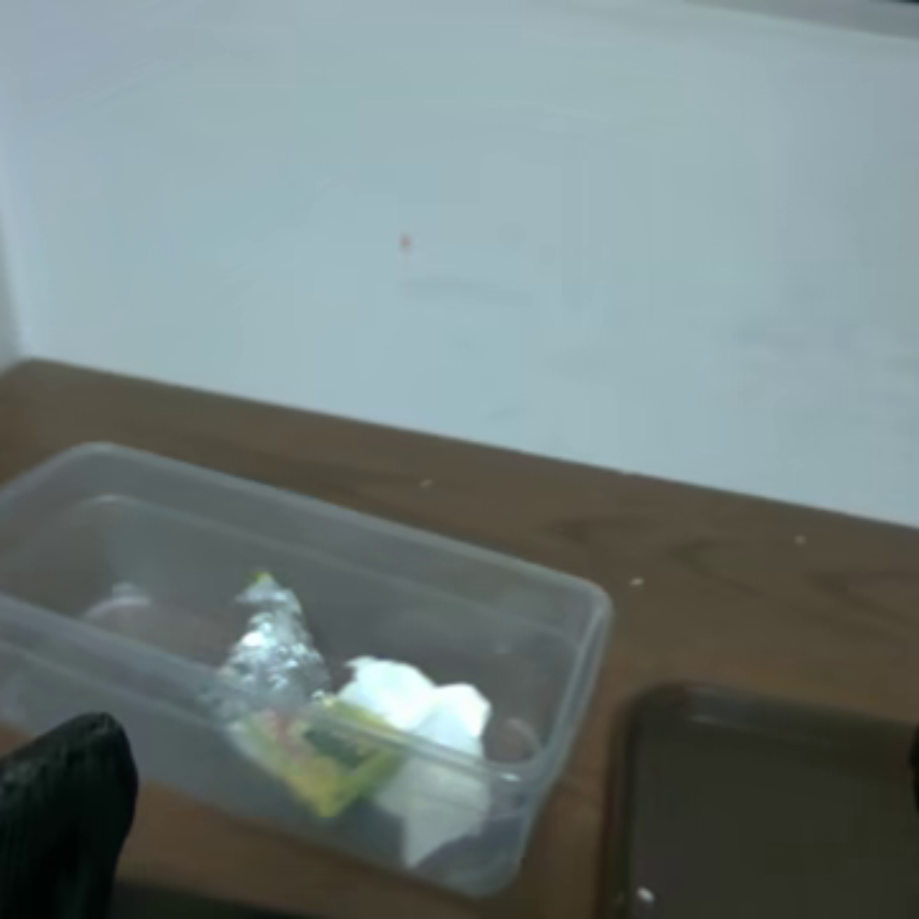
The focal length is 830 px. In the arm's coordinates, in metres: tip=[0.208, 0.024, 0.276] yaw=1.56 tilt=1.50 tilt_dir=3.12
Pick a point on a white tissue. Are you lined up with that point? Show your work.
White tissue: at (432, 792)
Spot straight below the gripper: below the picture
Error right in the picture ≈ -0.006 m
Error up in the picture ≈ 0.158 m
Picture right, in the arm's axes = (cos(yaw), sin(yaw)) = (cos(1.56), sin(1.56)) = (0.011, 1.000)
Picture up, in the arm's axes = (-sin(yaw), cos(yaw)) = (-1.000, 0.011)
Move = error right × picture right + error up × picture up = -0.006 × (0.011, 1.000) + 0.158 × (-1.000, 0.011) = (-0.158, -0.004) m
Target = tip + move = (0.208, 0.024) + (-0.158, -0.004) = (0.050, 0.020) m
Distance to move = √((-0.158)² + (-0.004)²) = 0.158 m
Lined up (within 0.02 m)? 0.158 ≥ 0.02, so no
